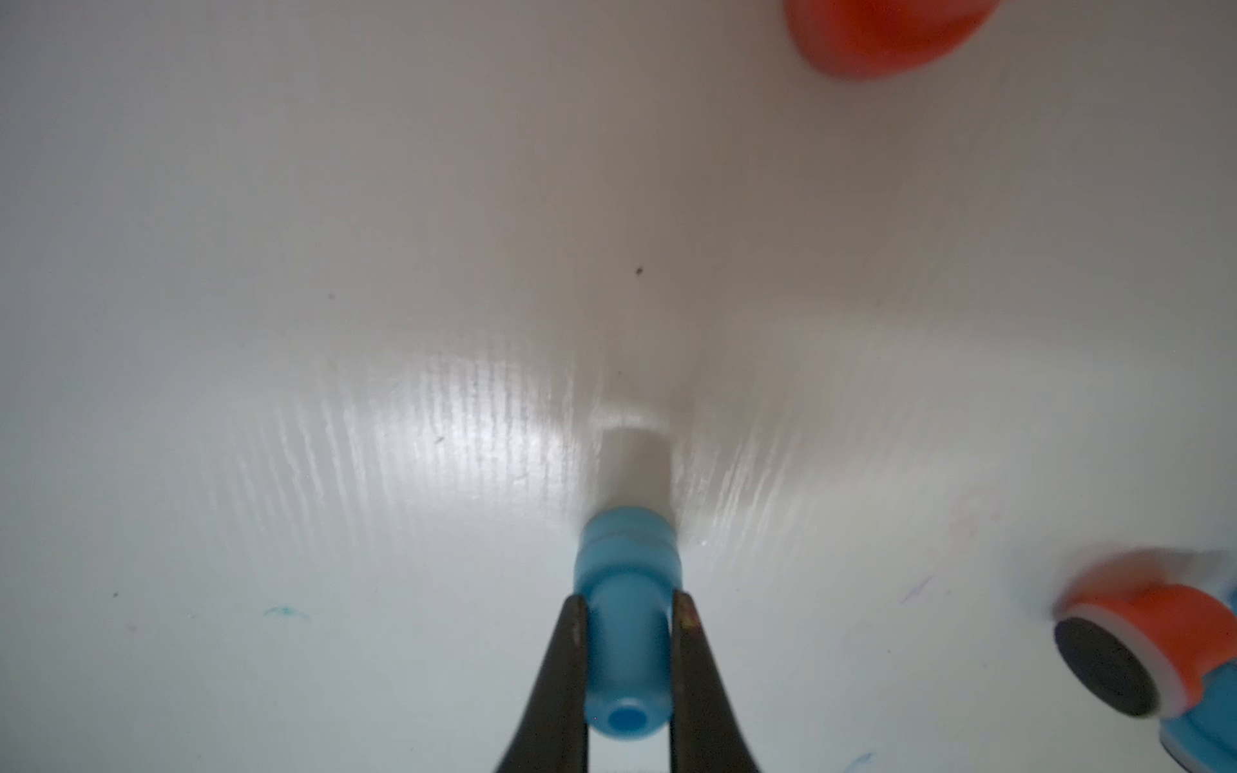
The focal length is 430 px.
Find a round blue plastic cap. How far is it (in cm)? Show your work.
Pixel: (629, 570)
Opposite edges: (628, 507), (628, 739)
Span in pixels = 739 − 507 = 232 px
Physical span ≈ 4.7 cm
Depth = focal length × physical span ÷ span in pixels = 430 × 4.7 ÷ 232 = 8.7 cm
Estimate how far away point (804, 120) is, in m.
0.075
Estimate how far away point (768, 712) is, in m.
0.150
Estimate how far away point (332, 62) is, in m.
0.066
